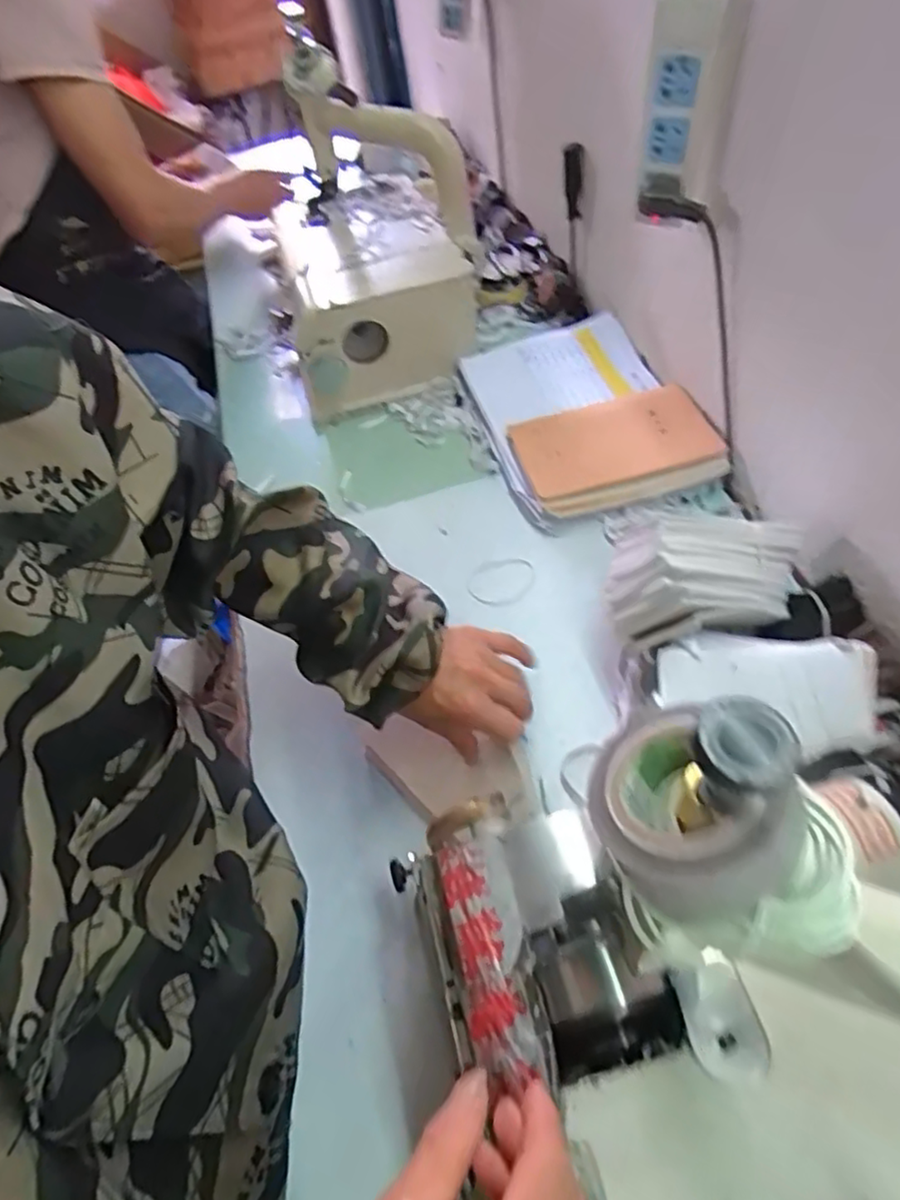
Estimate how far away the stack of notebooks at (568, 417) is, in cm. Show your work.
Opposite edges: (499, 468), (696, 403)
True size ≈ 24.6 cm
Size in the image = √((696 - 499)² + (468 - 403)²) = 207 px
Focal length ≈ 650 px
Distance from the camera = focal length × true size / size in the image = 650 × 24.6 / 207 = 77.2 cm
